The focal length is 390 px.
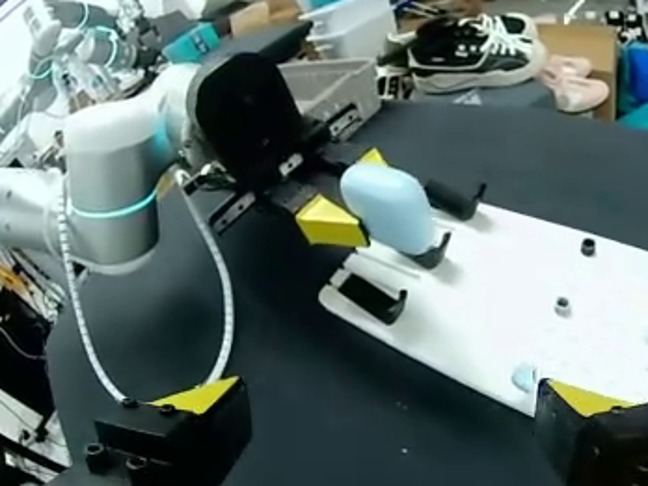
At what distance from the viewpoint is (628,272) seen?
9.13 inches

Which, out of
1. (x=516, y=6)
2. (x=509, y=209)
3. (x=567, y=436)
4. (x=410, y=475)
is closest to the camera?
(x=567, y=436)

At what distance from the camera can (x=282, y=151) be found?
0.897 feet

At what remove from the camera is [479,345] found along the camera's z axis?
0.852 ft

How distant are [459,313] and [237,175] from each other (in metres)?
0.193

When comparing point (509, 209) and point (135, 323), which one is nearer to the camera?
point (509, 209)

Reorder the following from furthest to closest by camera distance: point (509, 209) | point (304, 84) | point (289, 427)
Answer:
point (304, 84)
point (509, 209)
point (289, 427)

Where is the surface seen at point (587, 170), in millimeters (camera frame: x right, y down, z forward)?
(261, -74, 324)

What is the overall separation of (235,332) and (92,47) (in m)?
1.243

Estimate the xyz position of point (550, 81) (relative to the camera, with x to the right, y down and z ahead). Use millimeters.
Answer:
(506, -380, 738)

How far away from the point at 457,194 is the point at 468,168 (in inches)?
3.30

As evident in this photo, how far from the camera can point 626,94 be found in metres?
0.963

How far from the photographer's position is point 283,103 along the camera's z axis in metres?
0.264

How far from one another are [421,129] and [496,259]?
0.836 feet

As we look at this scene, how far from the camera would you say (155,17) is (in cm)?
367.1

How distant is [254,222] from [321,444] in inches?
12.21

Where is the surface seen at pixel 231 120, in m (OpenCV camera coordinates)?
(-0.064, -0.081, 0.250)

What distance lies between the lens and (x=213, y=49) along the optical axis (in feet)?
6.339

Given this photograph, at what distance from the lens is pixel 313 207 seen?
223 mm

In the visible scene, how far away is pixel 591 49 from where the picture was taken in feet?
2.880

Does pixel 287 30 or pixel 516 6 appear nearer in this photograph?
pixel 287 30

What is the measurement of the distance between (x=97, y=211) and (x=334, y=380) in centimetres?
26.0

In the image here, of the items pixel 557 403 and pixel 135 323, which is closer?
pixel 557 403
